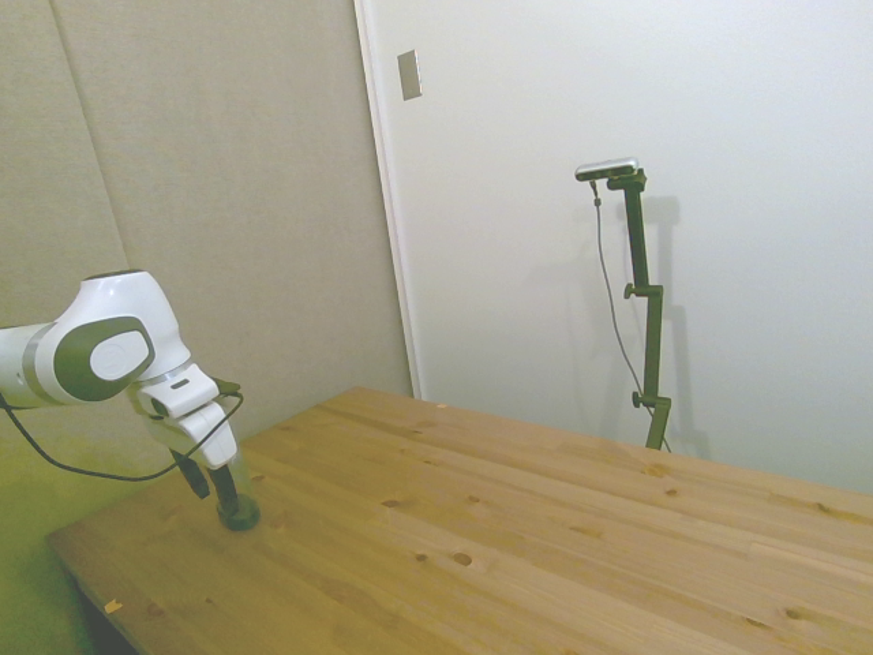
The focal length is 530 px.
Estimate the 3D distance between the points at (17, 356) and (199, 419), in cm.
19.5
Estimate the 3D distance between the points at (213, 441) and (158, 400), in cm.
8.0
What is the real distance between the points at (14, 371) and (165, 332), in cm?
15.2
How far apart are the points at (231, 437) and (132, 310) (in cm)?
19.1
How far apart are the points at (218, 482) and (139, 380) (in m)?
0.17
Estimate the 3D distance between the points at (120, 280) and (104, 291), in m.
0.02
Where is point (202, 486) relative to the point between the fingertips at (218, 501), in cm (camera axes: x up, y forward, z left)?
1.5, 2.2, 3.3
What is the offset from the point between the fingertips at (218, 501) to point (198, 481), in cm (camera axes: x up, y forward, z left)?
2.4, 1.7, 3.7
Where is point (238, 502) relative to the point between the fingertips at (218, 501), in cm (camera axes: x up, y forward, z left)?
0.8, -3.0, -3.8
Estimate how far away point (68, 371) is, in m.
0.55
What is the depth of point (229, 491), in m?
0.72
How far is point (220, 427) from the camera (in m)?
0.66
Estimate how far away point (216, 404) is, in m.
0.67
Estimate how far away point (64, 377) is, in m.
0.55
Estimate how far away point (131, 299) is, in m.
0.63
